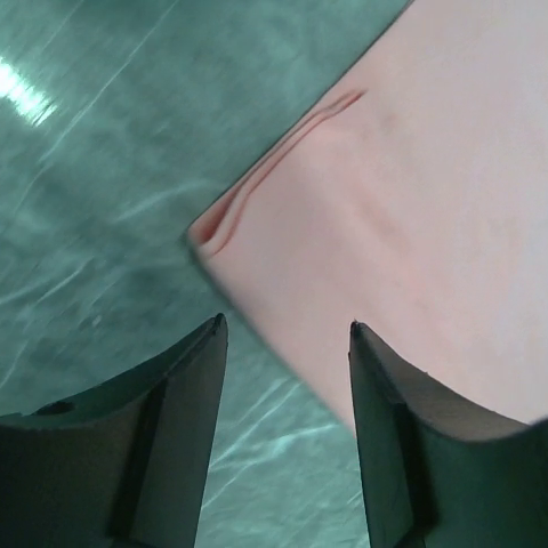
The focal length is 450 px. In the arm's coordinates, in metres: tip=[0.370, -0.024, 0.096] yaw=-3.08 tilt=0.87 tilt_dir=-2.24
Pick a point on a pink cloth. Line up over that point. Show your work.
Pink cloth: pixel (429, 210)
Going straight down, the gripper lands at: (187, 275)
Error right in the picture: about 0.171 m
Error up in the picture: about 0.018 m
Picture right, in the arm's axes = (cos(yaw), sin(yaw)) = (cos(-3.08), sin(-3.08)) = (-0.998, -0.062)
Picture up, in the arm's axes = (-sin(yaw), cos(yaw)) = (0.062, -0.998)
Move = error right * picture right + error up * picture up = 0.171 * (-0.998, -0.062) + 0.018 * (0.062, -0.998) = (-0.170, -0.029) m
Goal = tip + move = (0.370, -0.024) + (-0.170, -0.029) = (0.200, -0.053) m
Length of the move = sqrt((-0.170)^2 + (-0.029)^2) = 0.172 m
Lined up already (within 0.02 m)? 0.172 >= 0.02, so no
